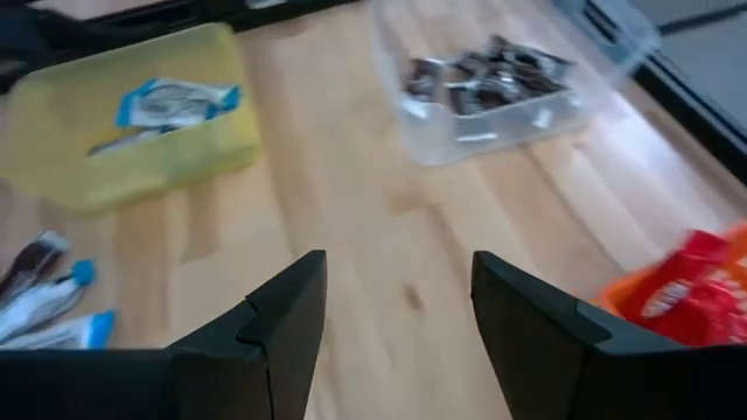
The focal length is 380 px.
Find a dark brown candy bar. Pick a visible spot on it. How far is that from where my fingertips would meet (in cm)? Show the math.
Where the fingertips would meet: at (408, 272), depth ≈ 10.9 cm
Dark brown candy bar: at (424, 81), depth ≈ 35.8 cm
Ahead = object depth - fingertip depth = 35.8 - 10.9 = 24.9 cm
Right of the fingertips ≈ 4.0 cm
Down from the fingertips ≈ -13.9 cm
Total distance = sqrt(ahead^2 + right^2 + down^2) = sqrt(24.9^2 + 4.0^2 + (-13.9)^2) = 28.8 cm
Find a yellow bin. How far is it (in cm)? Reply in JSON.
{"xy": [65, 98], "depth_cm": 34.8}
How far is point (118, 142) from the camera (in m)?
0.347
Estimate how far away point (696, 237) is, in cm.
19.0
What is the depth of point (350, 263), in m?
0.288
